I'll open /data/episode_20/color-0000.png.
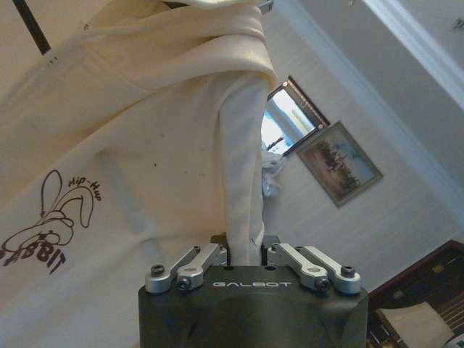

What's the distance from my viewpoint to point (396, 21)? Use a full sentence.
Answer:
Looking through the camera, point (396, 21) is about 2.27 m away.
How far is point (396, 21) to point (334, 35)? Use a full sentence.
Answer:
The 3D distance between point (396, 21) and point (334, 35) comes to 0.91 m.
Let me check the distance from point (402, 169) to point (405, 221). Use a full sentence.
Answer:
The estimated distance from point (405, 221) to point (402, 169) is 0.59 m.
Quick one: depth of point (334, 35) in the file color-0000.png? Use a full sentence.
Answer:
Point (334, 35) in the file color-0000.png appears at a camera distance of 3.11 m.
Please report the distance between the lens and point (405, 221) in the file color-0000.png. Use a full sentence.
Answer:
By my estimate, point (405, 221) in the file color-0000.png is 3.15 m from the camera.
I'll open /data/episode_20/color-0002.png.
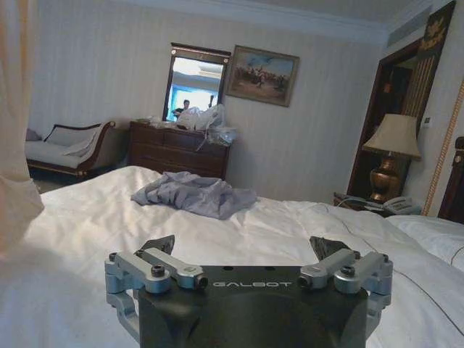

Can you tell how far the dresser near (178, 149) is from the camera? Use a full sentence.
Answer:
Measured from the camera, the dresser near (178, 149) is 3.21 m away.
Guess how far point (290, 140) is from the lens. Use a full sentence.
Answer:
The depth of point (290, 140) is 3.63 m.
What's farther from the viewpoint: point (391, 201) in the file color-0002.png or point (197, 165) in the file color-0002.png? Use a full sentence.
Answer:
Measured from the camera, the farther of point (391, 201) in the file color-0002.png and point (197, 165) in the file color-0002.png is point (197, 165) in the file color-0002.png.
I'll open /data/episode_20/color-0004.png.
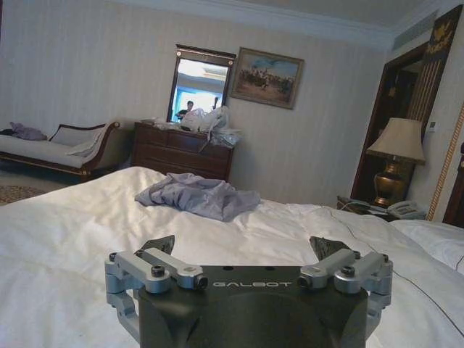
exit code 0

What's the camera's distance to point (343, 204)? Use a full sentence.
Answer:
The scene depth at point (343, 204) is 2.29 m.
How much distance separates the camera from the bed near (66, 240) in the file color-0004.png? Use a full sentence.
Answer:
The camera is separated from the bed near (66, 240) in the file color-0004.png by 0.73 m.
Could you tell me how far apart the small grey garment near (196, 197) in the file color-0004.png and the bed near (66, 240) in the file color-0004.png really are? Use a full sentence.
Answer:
The vector from the small grey garment near (196, 197) in the file color-0004.png to the bed near (66, 240) in the file color-0004.png has a length of 0.56 m.
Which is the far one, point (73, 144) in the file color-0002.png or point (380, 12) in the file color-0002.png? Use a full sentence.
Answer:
Looking at point (73, 144) in the file color-0002.png and point (380, 12) in the file color-0002.png, the one further back is point (73, 144) in the file color-0002.png.
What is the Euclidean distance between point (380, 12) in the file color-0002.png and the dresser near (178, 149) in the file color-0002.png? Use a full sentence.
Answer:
The estimated distance from the dresser near (178, 149) in the file color-0002.png to point (380, 12) in the file color-0002.png is 2.69 m.
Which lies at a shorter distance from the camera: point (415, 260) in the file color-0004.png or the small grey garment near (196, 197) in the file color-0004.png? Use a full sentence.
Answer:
The nearer to the camera, of point (415, 260) in the file color-0004.png and the small grey garment near (196, 197) in the file color-0004.png, is point (415, 260) in the file color-0004.png.
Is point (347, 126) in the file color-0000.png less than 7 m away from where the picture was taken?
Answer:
yes
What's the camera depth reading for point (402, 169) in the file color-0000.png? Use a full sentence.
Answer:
From the lens, point (402, 169) in the file color-0000.png is about 3.16 m away.
